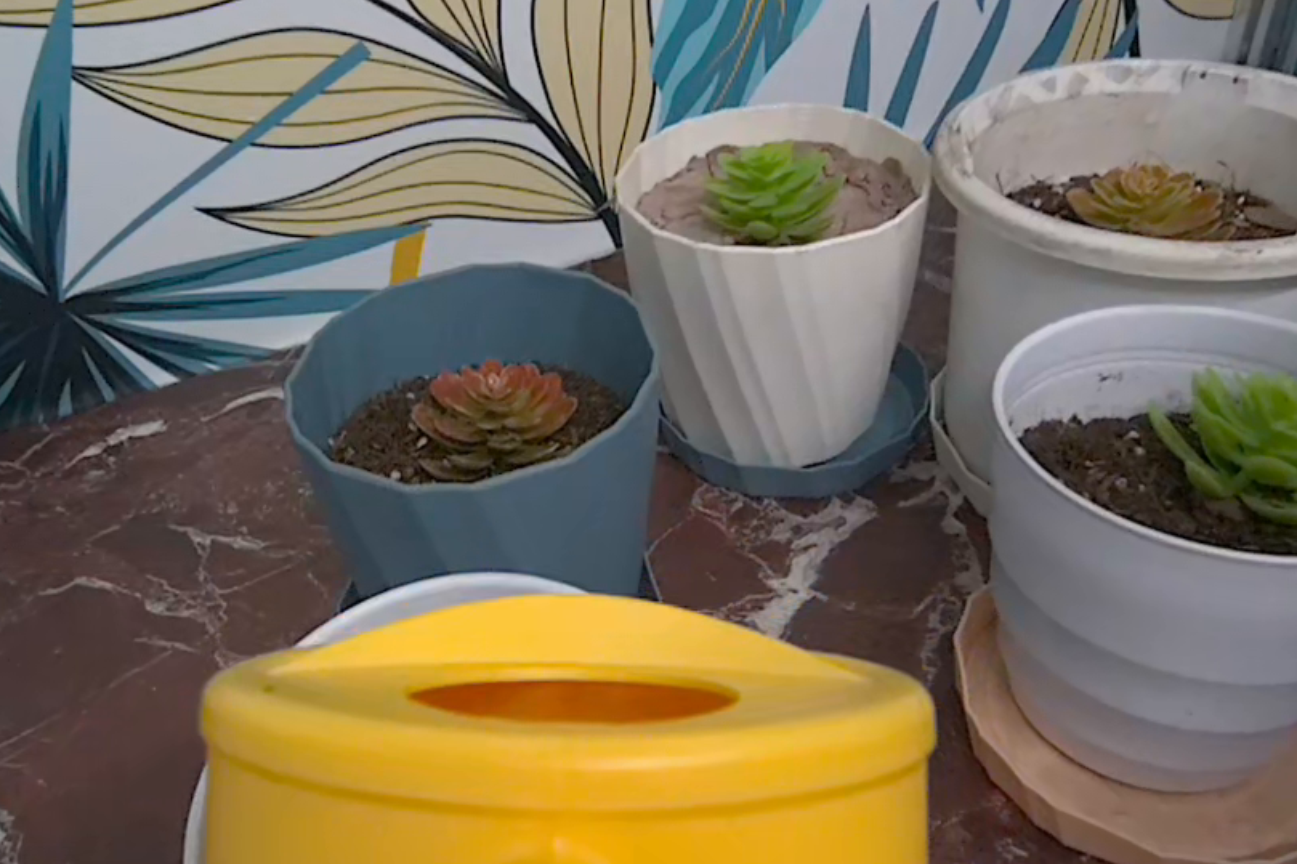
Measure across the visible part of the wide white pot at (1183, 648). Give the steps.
True size ~ 15.0 cm
Edge pixels: (1233, 311), (1233, 783)
Size in pixels = 783 - 311 = 472 px
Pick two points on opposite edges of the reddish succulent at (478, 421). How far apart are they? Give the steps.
True size ~ 5.7 cm
Edge pixels: (424, 434), (575, 400)
Size in pixels = sqrt((575 - 424)**2 + (434 - 400)**2) = 155 px
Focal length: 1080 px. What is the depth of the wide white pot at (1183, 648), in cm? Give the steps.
Distance = focal length * true size / size in pixels = 1080 * 15.0 / 472 = 34.3 cm
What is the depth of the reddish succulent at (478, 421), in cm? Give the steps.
Distance = focal length * true size / size in pixels = 1080 * 5.7 / 155 = 39.7 cm
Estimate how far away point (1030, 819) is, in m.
0.372
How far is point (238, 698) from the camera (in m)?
0.122
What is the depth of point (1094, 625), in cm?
32.8
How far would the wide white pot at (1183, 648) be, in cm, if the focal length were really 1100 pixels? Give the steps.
Distance = focal length * true size / size in pixels = 1100 * 15.0 / 472 = 35.0 cm
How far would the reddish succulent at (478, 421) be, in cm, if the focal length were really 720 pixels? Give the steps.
Distance = focal length * true size / size in pixels = 720 * 5.7 / 155 = 26.5 cm
